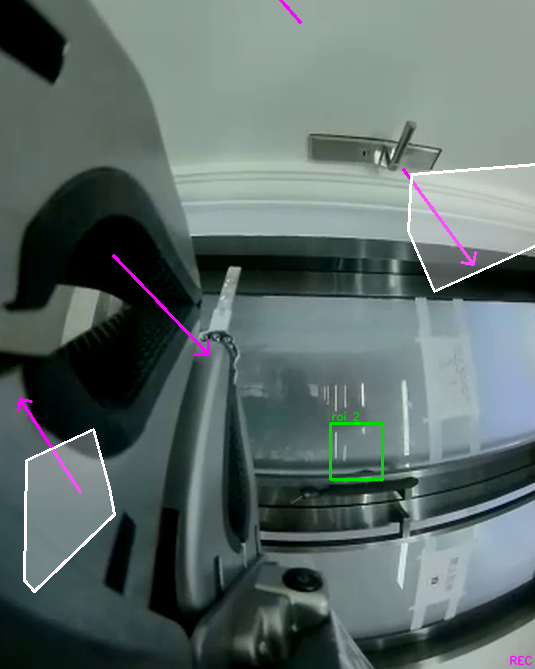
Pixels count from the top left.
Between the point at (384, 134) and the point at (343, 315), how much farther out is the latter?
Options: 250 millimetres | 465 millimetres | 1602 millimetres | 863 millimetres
465 millimetres
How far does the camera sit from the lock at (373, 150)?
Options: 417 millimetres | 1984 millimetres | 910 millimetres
417 millimetres
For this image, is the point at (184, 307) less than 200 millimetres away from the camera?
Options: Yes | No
Yes
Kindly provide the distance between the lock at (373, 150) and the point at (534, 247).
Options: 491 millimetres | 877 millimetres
877 millimetres
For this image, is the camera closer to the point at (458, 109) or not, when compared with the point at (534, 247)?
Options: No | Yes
Yes
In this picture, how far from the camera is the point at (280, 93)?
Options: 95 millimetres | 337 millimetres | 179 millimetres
337 millimetres
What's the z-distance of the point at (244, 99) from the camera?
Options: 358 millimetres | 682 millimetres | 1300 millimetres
358 millimetres
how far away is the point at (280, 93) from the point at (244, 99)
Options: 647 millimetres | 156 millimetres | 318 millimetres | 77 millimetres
77 millimetres
